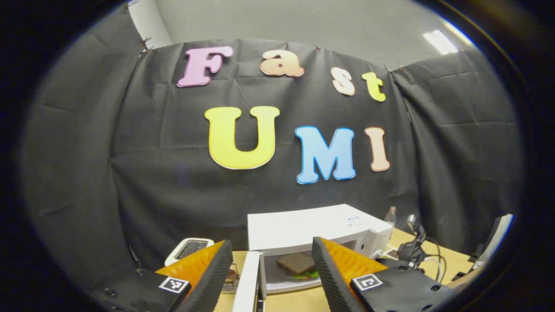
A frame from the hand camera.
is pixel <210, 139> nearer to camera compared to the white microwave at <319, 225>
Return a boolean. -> False
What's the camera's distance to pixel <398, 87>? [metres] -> 1.087
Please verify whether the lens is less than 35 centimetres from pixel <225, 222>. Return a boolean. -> False
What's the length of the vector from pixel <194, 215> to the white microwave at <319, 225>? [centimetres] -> 53.2
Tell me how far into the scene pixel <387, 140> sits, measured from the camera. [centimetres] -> 98.7
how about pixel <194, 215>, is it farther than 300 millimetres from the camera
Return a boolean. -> True
